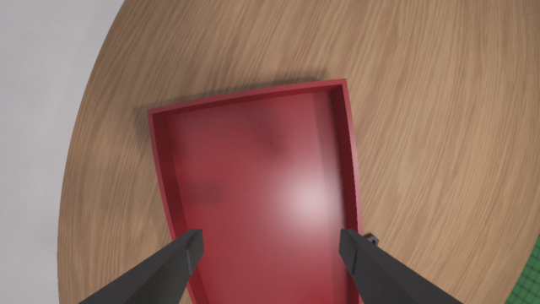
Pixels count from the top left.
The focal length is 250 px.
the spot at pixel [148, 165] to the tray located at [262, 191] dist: 13.4 cm
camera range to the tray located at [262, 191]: 26.5 cm
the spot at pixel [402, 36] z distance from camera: 25.8 cm
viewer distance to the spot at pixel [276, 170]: 26.4 cm
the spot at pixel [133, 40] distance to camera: 25.0 cm
